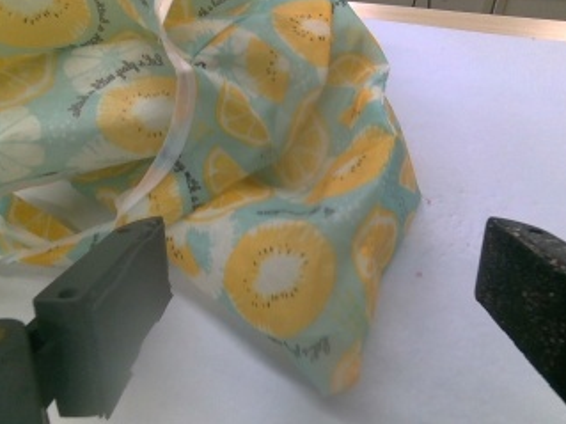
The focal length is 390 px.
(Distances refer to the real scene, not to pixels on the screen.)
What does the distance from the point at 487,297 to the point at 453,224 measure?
0.374 feet

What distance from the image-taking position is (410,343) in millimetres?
164

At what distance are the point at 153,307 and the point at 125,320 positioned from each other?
1.4cm

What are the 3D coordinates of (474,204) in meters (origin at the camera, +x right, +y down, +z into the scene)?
(0.104, -0.004, 0.208)

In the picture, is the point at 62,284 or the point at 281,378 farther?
the point at 281,378

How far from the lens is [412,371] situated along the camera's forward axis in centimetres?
15.6

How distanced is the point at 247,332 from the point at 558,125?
0.230 meters

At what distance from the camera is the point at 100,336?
0.062 m

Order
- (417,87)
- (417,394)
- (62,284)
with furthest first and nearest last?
1. (417,87)
2. (417,394)
3. (62,284)

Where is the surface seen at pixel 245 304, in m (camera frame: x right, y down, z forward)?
(-0.015, 0.037, 0.155)

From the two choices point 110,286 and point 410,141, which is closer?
point 110,286

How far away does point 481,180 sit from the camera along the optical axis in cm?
21.8

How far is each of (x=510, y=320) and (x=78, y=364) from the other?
0.088 meters

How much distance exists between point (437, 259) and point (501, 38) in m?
0.238

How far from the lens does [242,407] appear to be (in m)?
0.153

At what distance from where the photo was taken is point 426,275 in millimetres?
184

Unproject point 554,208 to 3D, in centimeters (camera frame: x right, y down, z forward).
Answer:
(14.3, -0.2, 20.0)

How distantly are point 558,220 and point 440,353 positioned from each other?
0.327 ft

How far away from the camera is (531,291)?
79 mm

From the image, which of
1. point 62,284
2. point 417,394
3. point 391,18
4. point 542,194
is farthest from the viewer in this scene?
point 391,18

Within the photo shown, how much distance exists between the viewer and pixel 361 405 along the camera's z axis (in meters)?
0.150

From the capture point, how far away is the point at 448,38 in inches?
12.86

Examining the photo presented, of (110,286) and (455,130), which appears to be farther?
(455,130)
